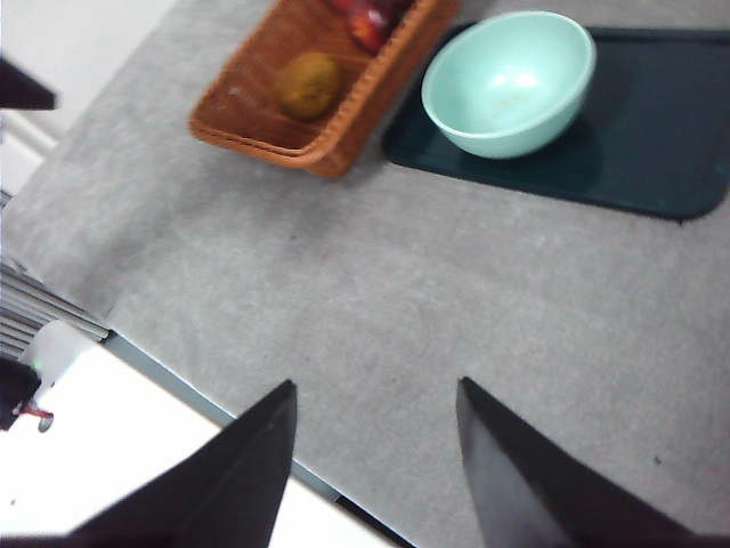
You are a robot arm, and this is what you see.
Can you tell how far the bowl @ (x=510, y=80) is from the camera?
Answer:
roughly 42.5 centimetres
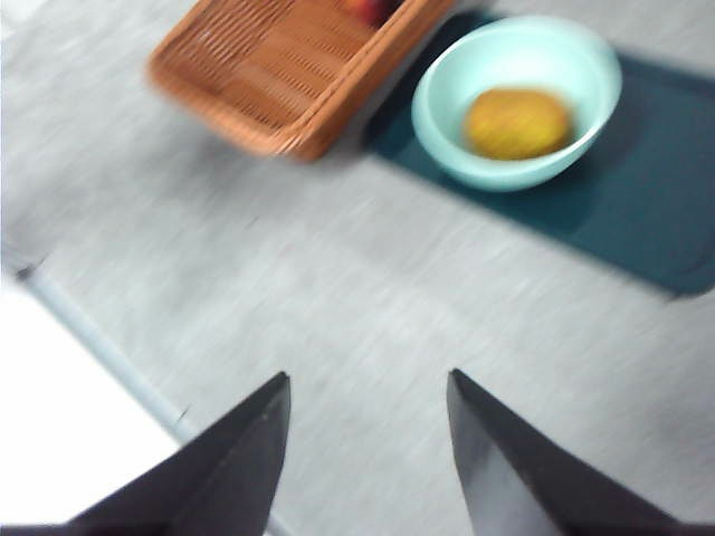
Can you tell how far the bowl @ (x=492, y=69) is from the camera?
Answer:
roughly 36.6 centimetres
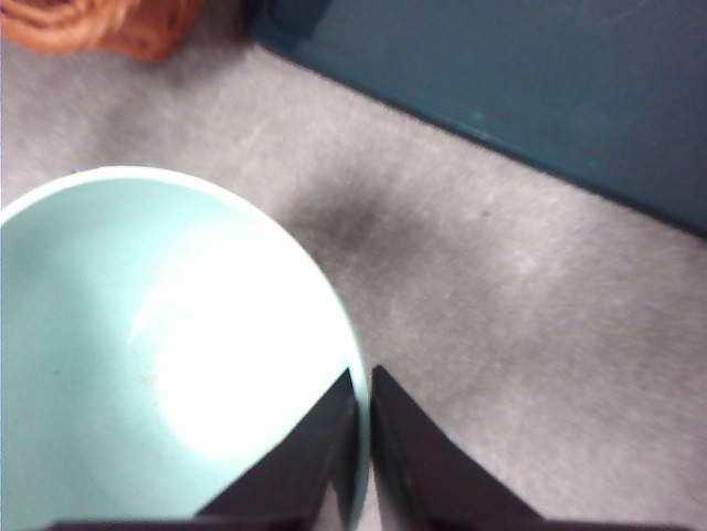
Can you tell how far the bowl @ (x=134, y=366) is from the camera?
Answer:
roughly 16.2 centimetres
